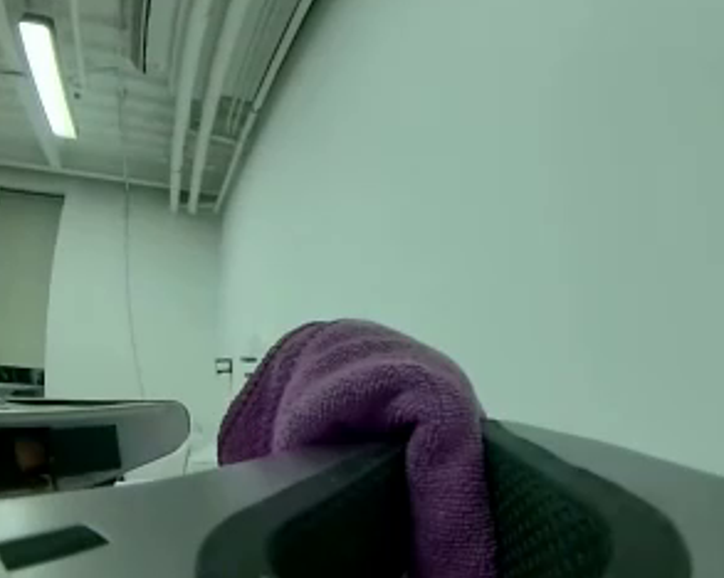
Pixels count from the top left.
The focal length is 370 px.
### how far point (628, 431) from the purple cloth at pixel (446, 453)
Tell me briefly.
The 3D distance between point (628, 431) and the purple cloth at pixel (446, 453) comes to 37.7 cm.

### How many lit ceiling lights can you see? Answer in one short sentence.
I can see one lit ceiling light.

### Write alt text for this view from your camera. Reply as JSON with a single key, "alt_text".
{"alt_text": "A robot gripper holds a bunched purple cloth in a room with pale walls, ceiling pipes and a lit ceiling light."}

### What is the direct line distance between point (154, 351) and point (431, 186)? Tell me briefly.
Taking depth into account, point (154, 351) and point (431, 186) are 352.4 cm apart.

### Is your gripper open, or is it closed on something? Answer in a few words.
Closed on something.

